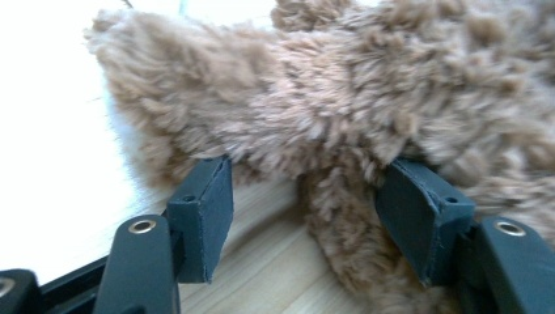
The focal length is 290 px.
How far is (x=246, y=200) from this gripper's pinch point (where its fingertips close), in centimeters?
3.9

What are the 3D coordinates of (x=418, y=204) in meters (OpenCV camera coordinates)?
(0.038, 0.013, 0.076)

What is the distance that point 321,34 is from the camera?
10.3 centimetres

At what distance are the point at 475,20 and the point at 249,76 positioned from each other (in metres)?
0.069

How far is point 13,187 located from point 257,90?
10.2cm

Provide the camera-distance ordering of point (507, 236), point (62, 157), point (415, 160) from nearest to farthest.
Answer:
point (507, 236) → point (415, 160) → point (62, 157)

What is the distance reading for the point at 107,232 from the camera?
11.3 centimetres

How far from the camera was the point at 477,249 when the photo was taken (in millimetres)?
63

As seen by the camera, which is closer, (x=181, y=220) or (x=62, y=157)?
(x=181, y=220)

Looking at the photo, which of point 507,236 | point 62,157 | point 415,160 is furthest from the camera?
point 62,157

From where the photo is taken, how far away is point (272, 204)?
0.473 feet

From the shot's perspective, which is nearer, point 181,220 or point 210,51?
point 181,220

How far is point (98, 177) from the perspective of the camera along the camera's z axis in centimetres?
12.1

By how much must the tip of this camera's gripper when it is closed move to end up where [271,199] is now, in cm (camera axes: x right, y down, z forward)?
(-1.3, 1.4, 3.1)

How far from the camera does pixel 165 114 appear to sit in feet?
0.318

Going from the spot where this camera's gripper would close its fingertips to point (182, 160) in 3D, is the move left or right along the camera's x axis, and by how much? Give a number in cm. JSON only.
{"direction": "left", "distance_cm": 4.4}

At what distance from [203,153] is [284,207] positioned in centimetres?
6.3

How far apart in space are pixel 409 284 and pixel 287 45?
9.0 centimetres

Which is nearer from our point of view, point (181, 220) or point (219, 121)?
point (181, 220)

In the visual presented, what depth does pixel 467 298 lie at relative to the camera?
0.066m

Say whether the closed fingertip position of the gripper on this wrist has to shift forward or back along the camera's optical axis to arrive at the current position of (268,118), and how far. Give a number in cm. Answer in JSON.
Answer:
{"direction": "back", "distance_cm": 2.0}

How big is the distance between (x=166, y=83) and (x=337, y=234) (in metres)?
0.085

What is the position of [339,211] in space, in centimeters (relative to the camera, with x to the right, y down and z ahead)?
(2.4, 2.1, 11.0)

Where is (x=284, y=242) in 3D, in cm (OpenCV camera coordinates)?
(0.3, 4.1, 13.8)

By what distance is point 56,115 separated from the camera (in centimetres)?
12.6

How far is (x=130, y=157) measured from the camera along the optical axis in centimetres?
12.9
